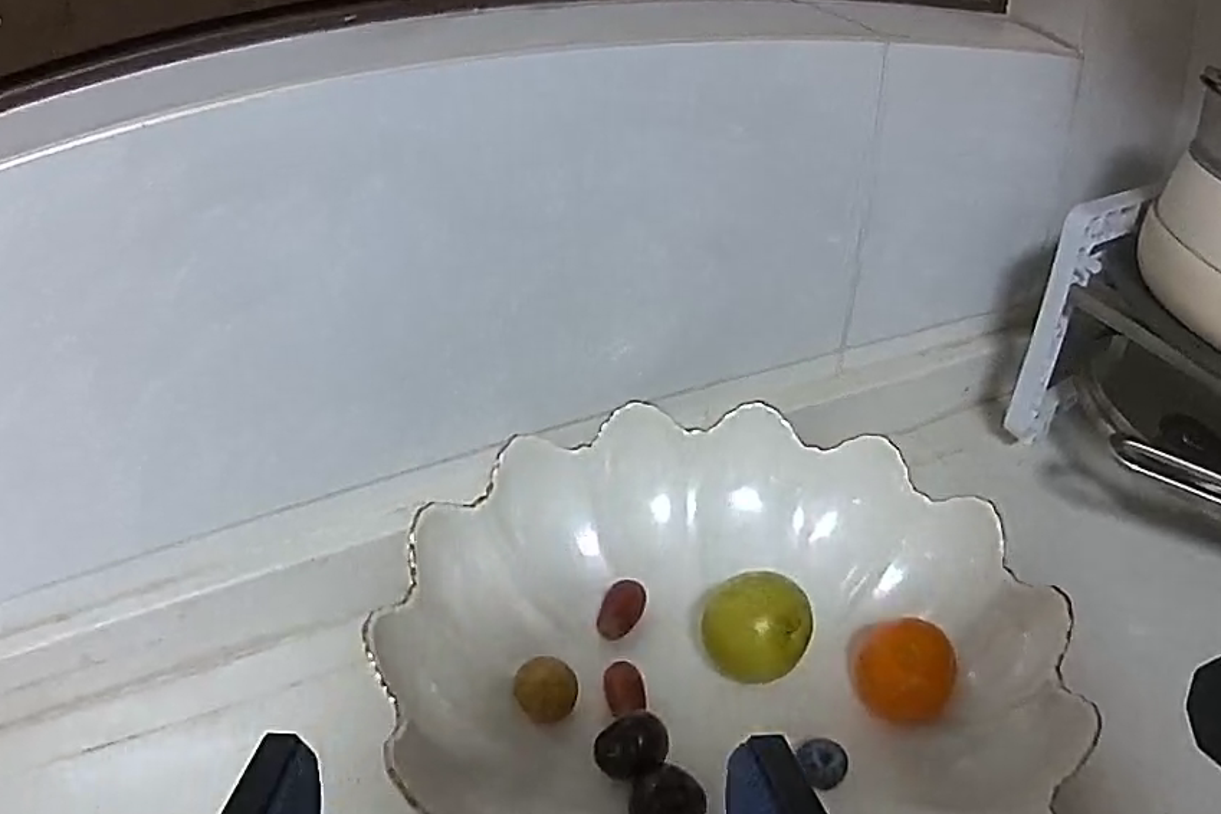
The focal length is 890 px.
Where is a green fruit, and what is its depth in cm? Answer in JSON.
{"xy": [760, 617], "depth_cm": 35.2}
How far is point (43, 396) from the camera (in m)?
0.300
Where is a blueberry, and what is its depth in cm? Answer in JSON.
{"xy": [831, 760], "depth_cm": 32.6}
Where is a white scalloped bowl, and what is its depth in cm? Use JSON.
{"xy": [512, 571], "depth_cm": 39.0}
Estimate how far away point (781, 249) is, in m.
0.411
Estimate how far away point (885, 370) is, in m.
0.491
